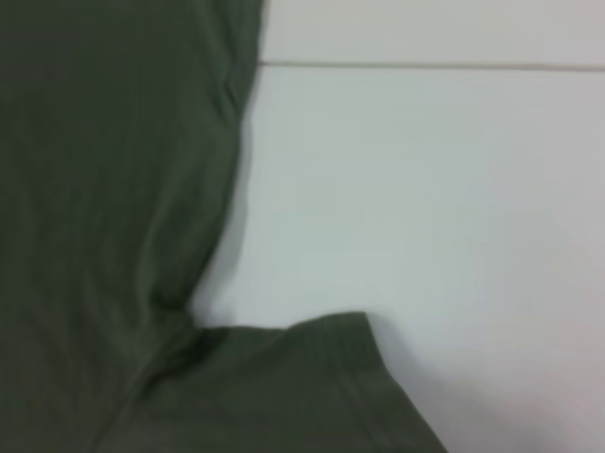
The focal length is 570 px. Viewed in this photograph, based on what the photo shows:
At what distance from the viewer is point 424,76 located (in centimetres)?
32.5

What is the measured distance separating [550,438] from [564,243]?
9.1 centimetres

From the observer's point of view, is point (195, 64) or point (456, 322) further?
point (195, 64)

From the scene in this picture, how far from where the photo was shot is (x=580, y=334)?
0.257m

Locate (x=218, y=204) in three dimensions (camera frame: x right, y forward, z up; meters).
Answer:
(-0.046, 0.296, 0.013)

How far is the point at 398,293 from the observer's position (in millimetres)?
272

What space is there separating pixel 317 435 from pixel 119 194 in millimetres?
160

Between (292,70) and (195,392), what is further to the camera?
(292,70)

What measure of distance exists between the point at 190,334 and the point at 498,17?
24.6 cm

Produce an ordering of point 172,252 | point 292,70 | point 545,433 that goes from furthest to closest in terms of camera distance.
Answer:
point 292,70 > point 172,252 > point 545,433

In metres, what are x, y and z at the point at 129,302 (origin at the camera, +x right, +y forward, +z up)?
(-0.086, 0.276, -0.035)

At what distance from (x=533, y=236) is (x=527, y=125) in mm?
65

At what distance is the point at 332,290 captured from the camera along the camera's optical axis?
0.275 m

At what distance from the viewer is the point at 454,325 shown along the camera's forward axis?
263 millimetres

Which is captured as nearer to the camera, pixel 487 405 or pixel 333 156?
pixel 487 405

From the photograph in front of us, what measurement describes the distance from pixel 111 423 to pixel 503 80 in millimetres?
266

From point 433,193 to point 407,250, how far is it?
0.035 meters

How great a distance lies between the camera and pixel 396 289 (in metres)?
0.273

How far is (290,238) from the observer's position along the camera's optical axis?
28.9cm

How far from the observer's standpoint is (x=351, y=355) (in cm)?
26.0

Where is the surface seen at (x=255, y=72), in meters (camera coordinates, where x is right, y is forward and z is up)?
(-0.031, 0.335, 0.092)

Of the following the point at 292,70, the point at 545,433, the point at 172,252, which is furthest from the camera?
the point at 292,70

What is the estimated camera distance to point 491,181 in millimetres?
294
